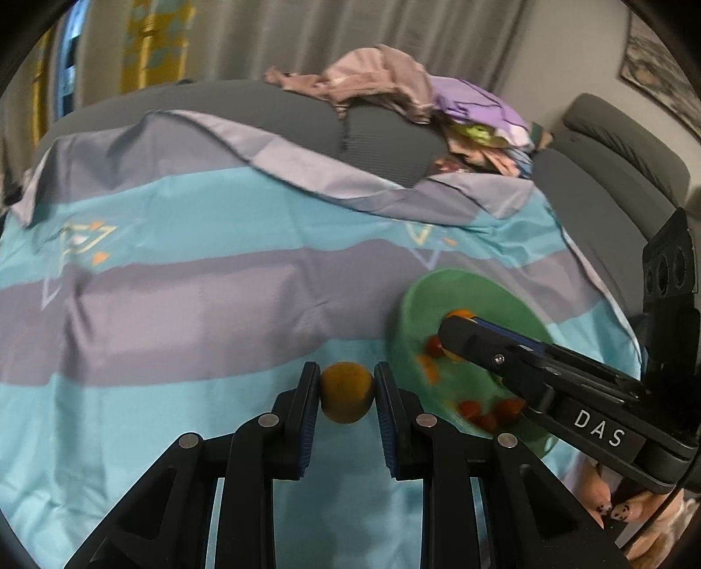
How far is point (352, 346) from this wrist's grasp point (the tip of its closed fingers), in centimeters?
11.3

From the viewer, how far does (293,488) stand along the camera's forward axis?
0.17 metres

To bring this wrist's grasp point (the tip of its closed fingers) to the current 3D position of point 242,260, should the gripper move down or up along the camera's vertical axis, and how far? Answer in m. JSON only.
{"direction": "up", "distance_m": 0.081}

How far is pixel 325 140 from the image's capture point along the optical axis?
49.5 cm

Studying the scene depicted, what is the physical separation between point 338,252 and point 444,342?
25.2 centimetres

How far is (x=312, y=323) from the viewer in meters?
0.25

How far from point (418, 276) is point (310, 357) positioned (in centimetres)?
21.4

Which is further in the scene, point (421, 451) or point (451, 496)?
point (421, 451)

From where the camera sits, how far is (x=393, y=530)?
0.14 m

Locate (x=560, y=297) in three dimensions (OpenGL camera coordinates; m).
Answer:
(0.483, 0.006, -0.480)

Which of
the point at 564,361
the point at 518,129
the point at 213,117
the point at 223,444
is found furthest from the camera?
the point at 518,129

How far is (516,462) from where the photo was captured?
0.177 ft

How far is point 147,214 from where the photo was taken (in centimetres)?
33.5

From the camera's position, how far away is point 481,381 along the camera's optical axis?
0.920 feet

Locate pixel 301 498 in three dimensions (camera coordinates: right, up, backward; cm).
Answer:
(-3.6, -14.9, -16.1)

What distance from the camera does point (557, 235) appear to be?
0.53 m

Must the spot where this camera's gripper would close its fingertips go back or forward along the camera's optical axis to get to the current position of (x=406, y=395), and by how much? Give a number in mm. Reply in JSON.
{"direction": "back", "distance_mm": 36}

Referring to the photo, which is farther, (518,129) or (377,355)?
(518,129)

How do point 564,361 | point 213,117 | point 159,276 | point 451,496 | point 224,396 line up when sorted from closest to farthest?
1. point 451,496
2. point 564,361
3. point 224,396
4. point 159,276
5. point 213,117

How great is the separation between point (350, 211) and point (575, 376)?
1.435ft

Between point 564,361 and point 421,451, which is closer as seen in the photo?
point 421,451

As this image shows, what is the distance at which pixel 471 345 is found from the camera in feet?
0.39

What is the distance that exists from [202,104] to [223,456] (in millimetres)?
559

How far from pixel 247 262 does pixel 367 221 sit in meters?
0.23

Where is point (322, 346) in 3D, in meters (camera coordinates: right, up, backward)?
(-0.023, -0.041, -0.237)

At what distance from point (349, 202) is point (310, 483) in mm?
413

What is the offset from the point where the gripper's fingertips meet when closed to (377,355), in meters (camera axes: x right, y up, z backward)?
(0.028, -0.018, -0.123)
